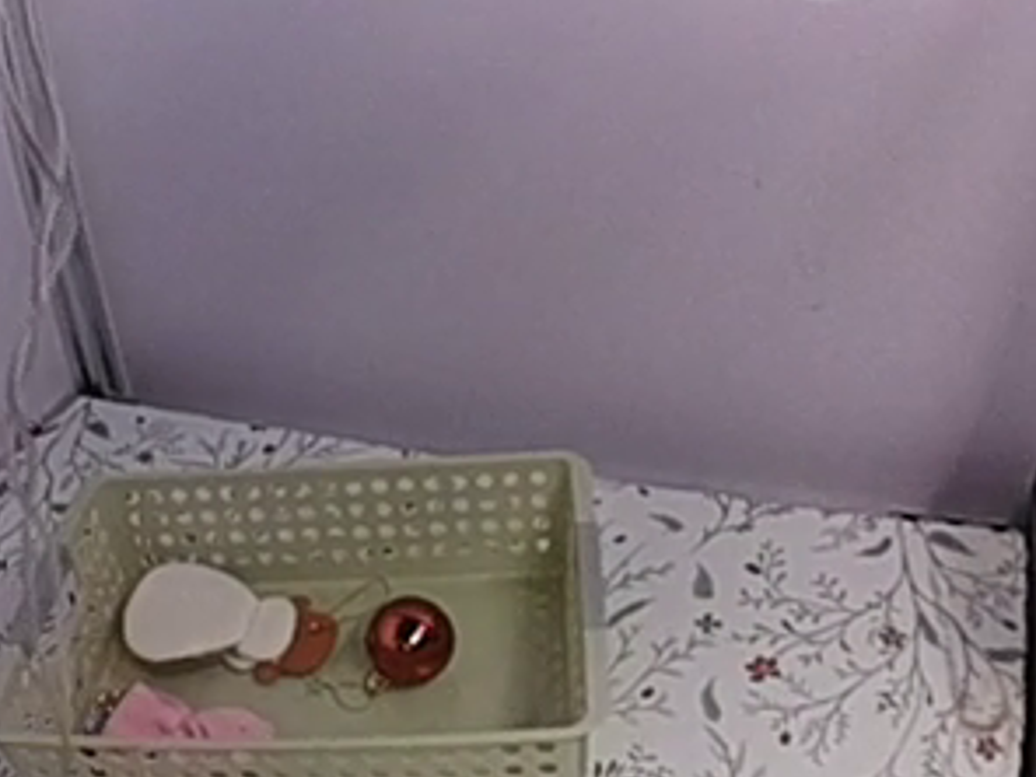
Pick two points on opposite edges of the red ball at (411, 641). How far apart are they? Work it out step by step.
True size ≈ 4.8 cm
Opposite edges: (411, 596), (411, 687)
Size in the image = 687 - 596 = 91 px
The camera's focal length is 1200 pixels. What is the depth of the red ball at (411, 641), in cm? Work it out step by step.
Depth = focal length × true size / size in the image = 1200 × 4.8 / 91 = 63.3 cm
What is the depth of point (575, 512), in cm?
61.0
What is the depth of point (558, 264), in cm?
78.2
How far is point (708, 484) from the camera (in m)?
0.825
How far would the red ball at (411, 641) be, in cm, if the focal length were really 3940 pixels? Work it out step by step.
Depth = focal length × true size / size in the image = 3940 × 4.8 / 91 = 207.8 cm
